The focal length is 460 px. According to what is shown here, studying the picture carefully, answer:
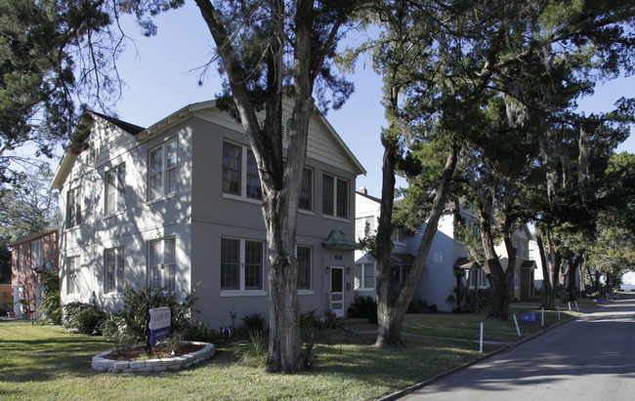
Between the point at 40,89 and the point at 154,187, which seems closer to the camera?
the point at 40,89

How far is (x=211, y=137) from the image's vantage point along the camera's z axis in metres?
14.2

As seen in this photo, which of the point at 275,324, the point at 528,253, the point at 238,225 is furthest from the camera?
the point at 528,253

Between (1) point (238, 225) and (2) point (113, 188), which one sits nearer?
(1) point (238, 225)

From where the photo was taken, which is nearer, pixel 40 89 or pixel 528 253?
pixel 40 89

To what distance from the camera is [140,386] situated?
7988mm

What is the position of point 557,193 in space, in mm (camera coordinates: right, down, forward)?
(10740, -306, 20641)

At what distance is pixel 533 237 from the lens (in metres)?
50.8

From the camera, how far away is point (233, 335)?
13.5m

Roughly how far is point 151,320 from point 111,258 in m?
8.97

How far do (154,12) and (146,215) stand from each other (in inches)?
262

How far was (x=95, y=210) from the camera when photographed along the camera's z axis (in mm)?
18828

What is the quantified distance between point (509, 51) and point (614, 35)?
2.28 meters

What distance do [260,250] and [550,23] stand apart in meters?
10.5

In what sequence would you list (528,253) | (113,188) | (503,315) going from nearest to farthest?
(113,188)
(503,315)
(528,253)

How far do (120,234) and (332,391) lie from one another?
1192 cm

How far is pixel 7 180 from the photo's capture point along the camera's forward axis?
18.5 metres

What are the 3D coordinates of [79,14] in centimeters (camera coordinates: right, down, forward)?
(-584, -458, 1131)

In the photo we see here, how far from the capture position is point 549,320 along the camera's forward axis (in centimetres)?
2236

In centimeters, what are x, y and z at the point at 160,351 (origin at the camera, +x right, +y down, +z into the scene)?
(-350, 338, 1029)

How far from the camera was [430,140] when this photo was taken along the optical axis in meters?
14.5

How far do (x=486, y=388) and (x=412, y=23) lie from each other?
8.99m

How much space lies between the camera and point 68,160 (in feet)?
68.3
